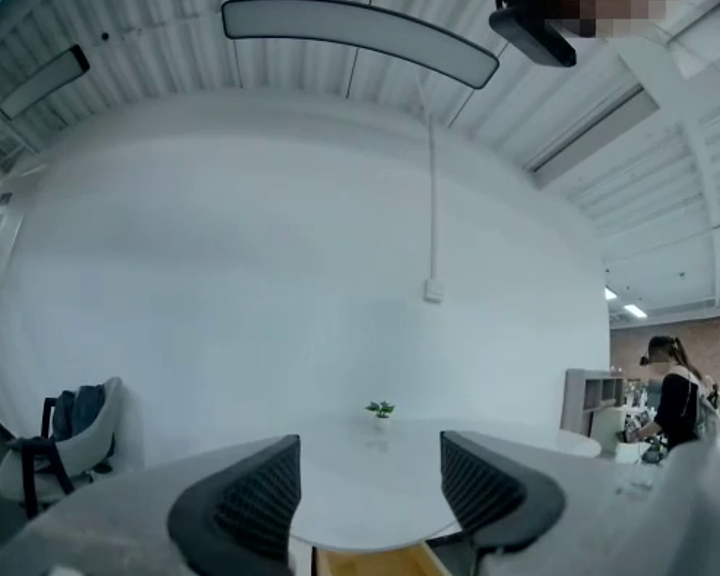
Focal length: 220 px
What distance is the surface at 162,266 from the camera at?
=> 30.0 inches
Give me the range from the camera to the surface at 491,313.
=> 39.9 inches
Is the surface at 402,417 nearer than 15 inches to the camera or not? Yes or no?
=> No
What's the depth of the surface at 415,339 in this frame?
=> 35.2 inches
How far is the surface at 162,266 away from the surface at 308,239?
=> 25.1 inches
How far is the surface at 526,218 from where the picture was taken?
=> 50.1 inches
